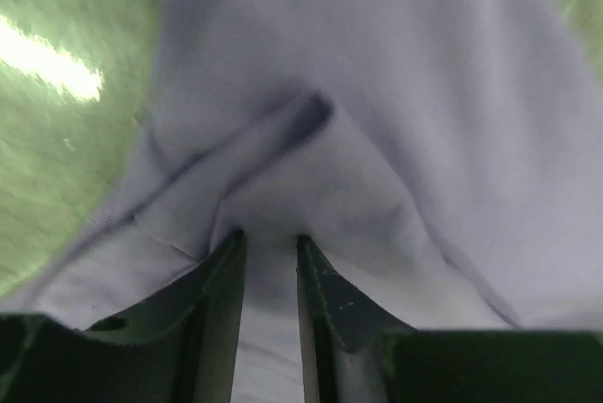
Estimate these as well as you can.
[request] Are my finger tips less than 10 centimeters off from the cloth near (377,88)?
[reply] yes
